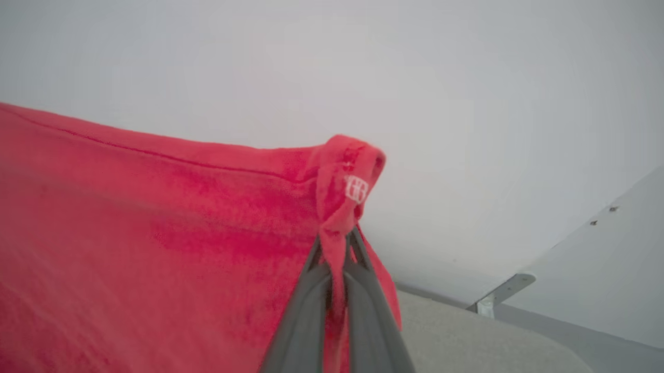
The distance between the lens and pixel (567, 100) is 27.2 cm.
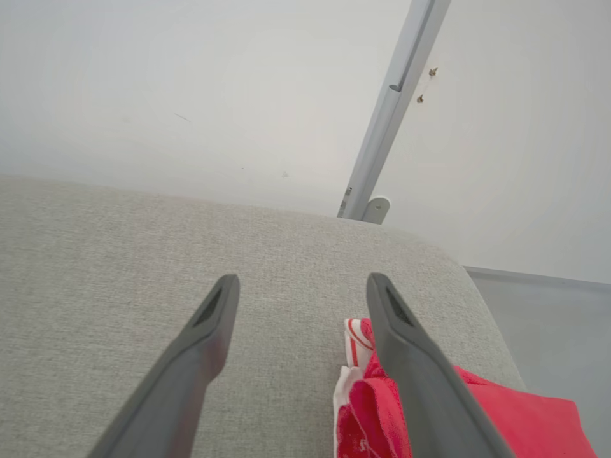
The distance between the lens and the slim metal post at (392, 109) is 48.3 cm.
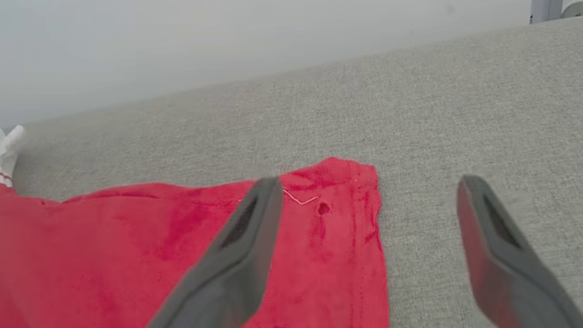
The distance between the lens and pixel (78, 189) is 35.1 cm.
